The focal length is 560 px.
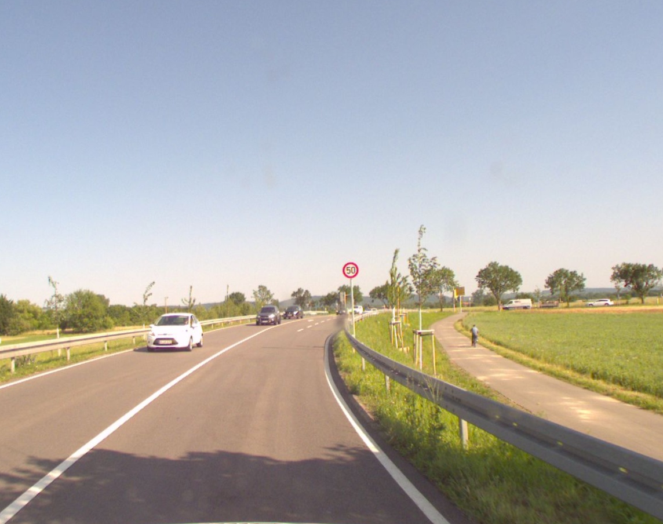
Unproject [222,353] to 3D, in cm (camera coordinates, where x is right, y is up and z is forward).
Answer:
(-379, -311, 1876)

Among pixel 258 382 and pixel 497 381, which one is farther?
pixel 497 381

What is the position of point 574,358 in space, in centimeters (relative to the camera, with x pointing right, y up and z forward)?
(1129, -471, 2932)

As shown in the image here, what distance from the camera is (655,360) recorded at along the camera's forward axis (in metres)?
26.2

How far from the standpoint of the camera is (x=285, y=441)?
636cm

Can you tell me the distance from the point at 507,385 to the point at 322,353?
7815 mm

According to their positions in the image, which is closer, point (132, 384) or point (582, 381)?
point (132, 384)

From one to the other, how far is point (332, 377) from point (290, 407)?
4.02 metres

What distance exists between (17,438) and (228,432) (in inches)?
101

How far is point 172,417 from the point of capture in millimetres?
7578

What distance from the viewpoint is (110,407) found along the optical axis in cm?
830

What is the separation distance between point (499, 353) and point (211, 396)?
30307mm

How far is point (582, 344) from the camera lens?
37506mm

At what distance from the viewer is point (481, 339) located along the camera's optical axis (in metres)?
49.9

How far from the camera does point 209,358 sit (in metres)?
17.1

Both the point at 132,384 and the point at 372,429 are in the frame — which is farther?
the point at 132,384

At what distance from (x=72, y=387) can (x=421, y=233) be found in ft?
45.1

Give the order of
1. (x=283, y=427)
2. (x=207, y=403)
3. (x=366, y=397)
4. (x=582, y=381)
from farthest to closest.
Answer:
1. (x=582, y=381)
2. (x=366, y=397)
3. (x=207, y=403)
4. (x=283, y=427)

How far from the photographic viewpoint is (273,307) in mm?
51693

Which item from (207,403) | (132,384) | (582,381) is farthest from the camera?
(582,381)

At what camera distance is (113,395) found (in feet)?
31.0

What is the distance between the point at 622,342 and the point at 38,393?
3566 centimetres

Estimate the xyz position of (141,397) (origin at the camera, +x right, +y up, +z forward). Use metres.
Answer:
(-3.34, -2.34, 9.26)
